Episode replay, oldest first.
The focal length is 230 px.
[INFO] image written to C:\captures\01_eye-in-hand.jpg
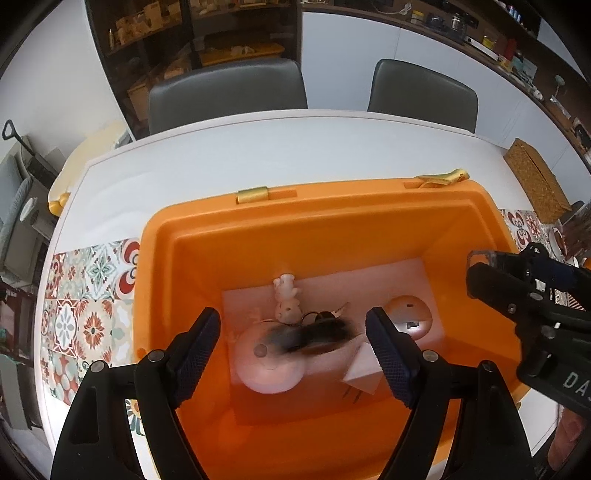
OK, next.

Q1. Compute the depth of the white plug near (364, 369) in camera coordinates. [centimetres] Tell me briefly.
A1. 18.9cm, roughly.

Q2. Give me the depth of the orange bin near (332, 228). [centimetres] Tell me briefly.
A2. 16.6cm from the camera.

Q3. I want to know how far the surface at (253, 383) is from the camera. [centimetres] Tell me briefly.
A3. Maybe 18.2cm.

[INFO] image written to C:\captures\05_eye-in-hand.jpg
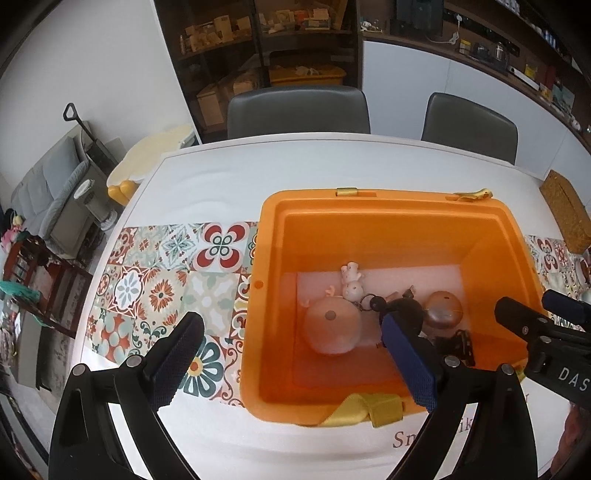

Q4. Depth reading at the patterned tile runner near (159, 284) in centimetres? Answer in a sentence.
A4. It's about 34.1cm away.

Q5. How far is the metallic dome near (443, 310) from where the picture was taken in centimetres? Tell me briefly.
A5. 23.3cm, roughly.

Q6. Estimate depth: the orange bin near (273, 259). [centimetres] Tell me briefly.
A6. Roughly 18.6cm from the viewpoint.

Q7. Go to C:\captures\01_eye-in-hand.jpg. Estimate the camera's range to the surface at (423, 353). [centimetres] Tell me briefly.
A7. 7.0cm or so.

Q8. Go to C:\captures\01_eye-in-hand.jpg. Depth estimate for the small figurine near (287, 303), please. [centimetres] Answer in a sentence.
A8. Its depth is about 21.9cm.

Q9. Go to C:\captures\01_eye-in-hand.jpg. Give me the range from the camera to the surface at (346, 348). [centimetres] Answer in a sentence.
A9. It's 22.2cm away.

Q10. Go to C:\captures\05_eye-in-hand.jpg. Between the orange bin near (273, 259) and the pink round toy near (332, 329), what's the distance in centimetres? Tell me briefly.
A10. Estimated: 11.0cm.

